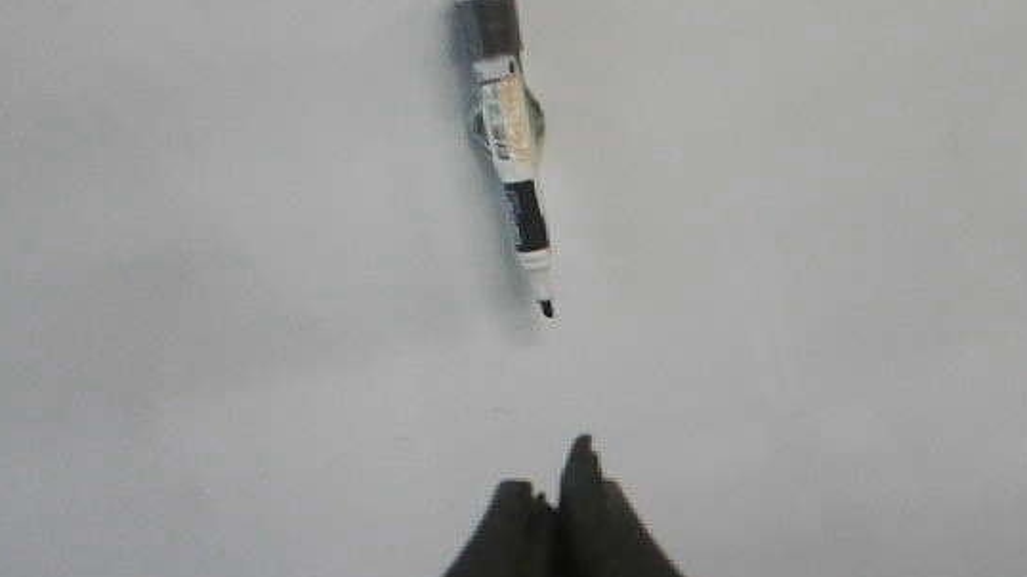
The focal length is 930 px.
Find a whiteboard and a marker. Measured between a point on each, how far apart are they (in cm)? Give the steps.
Whiteboard: at (859, 184), depth ~ 41.8 cm
Marker: at (508, 123), depth ~ 36.3 cm
Gap in the image plane ~ 15.4 cm
Depth gap = 41.8 - 36.3 = 5.5 cm
Straight-line distance = sqrt(gap in the image plane**2 + depth gap**2) = sqrt(15.4**2 + 5.5**2) = 16.4 cm
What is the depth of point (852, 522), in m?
0.479
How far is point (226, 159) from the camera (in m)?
0.374
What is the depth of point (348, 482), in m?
0.431
